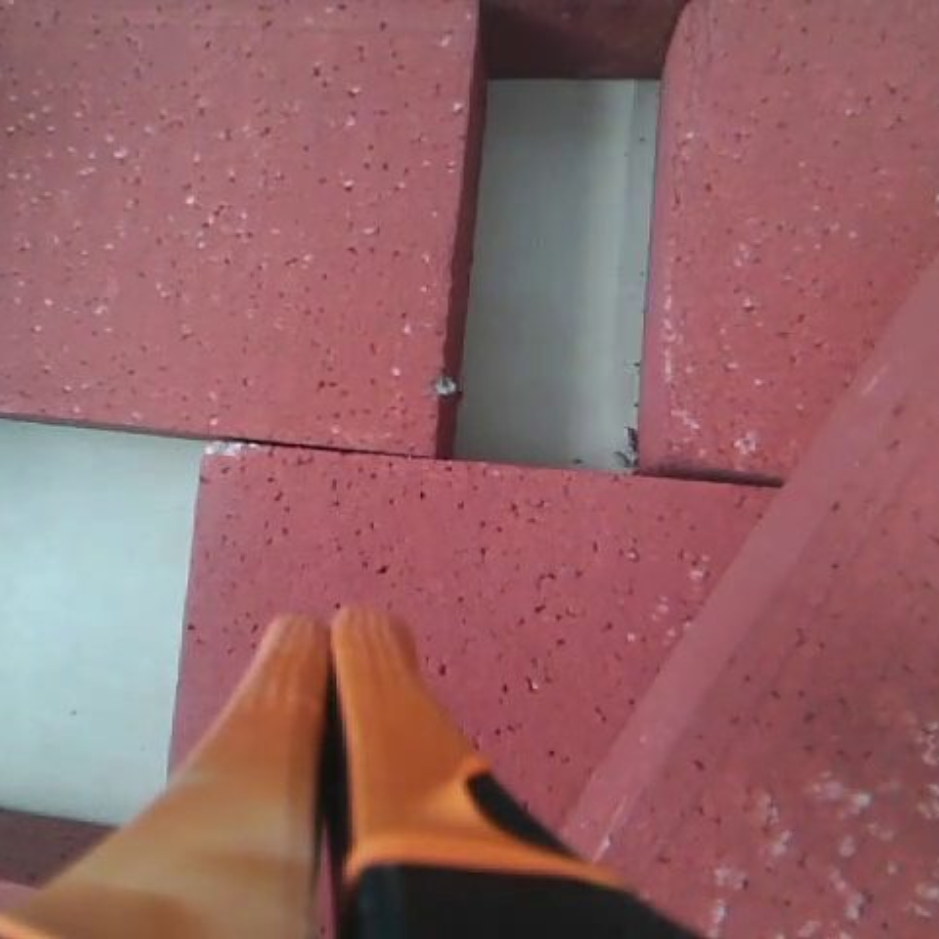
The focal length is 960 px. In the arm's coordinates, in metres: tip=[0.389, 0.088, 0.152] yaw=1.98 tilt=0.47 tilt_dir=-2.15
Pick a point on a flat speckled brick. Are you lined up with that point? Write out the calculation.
Flat speckled brick: at (497, 570)
Spot straight below the gripper: (459, 576)
Error right in the image ≈ 0.009 m
Error up in the image ≈ 0.001 m
Image right, in the arm's axes = (cos(yaw), sin(yaw)) = (cos(1.98), sin(1.98)) = (-0.398, 0.917)
Image up, in the arm's axes = (-sin(yaw), cos(yaw)) = (-0.917, -0.398)
Move = error right × image right + error up × image up = 0.009 × (-0.398, 0.917) + 0.001 × (-0.917, -0.398) = (-0.004, 0.008) m
Target = tip + move = (0.389, 0.088) + (-0.004, 0.008) = (0.385, 0.096) m
Length of the move = √((-0.004)² + 0.008²) = 0.009 m
Lined up (within 0.02 m)? 0.009 < 0.02, so yes
